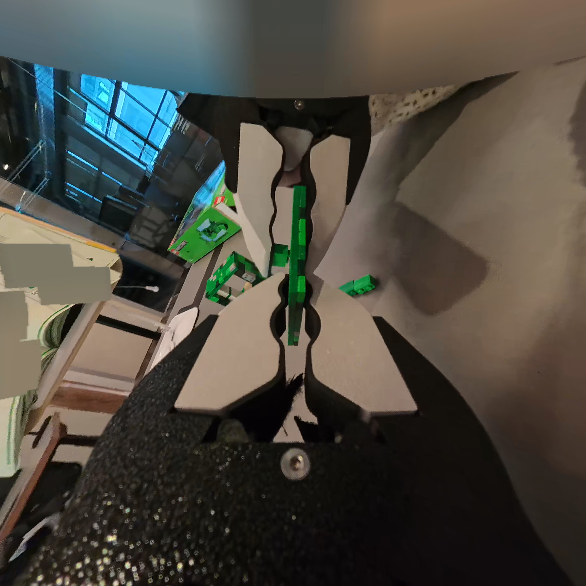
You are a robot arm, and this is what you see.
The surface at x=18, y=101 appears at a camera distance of 11 feet.
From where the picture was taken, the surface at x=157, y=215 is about 13 feet away.
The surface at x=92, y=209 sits 15 feet from the camera.
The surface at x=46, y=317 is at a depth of 1 foot.
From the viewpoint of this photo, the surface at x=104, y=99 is 14 feet away.
